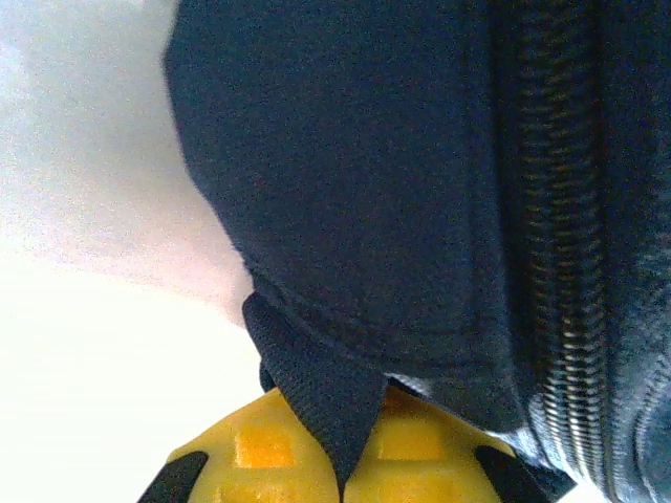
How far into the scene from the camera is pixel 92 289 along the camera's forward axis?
0.120 metres

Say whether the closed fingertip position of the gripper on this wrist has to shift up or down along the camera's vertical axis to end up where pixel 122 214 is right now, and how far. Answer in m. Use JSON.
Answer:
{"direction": "up", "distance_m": 0.045}

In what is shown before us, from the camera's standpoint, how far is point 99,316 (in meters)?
0.124

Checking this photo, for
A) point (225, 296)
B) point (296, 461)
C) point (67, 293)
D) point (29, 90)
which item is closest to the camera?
point (296, 461)

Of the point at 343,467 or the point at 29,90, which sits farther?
the point at 29,90

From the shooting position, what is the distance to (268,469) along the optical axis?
0.060 m

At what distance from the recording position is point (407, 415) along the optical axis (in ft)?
0.243

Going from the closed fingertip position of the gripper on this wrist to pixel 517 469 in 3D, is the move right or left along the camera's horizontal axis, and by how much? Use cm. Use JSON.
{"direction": "right", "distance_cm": 2.4}

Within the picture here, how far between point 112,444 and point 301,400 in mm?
107

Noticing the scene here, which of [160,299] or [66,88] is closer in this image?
[66,88]

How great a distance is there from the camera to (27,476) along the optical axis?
13.2 centimetres

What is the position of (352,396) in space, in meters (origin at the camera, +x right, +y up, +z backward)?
(0.003, -0.025, -0.072)

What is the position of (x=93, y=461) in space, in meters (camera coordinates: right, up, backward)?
(-0.084, -0.073, -0.141)

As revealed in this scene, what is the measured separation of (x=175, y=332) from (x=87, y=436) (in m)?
0.046

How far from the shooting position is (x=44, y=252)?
0.110m

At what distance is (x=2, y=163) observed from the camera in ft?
0.325

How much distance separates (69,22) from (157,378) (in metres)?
0.108

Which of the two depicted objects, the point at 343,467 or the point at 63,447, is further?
the point at 63,447

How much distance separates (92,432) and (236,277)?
0.071 meters

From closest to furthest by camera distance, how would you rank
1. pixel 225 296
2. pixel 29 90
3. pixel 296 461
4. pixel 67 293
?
pixel 296 461 → pixel 29 90 → pixel 67 293 → pixel 225 296

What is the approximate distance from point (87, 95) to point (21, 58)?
14 mm

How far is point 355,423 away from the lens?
2.74 inches

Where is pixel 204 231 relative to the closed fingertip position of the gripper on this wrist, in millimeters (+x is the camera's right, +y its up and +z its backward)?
(-43, 41, -36)

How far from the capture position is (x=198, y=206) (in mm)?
126

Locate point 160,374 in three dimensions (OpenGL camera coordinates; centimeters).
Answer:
(-6.0, -4.3, -14.1)

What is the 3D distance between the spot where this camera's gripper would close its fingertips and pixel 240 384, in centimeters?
7.7

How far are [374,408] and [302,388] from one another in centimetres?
1.4
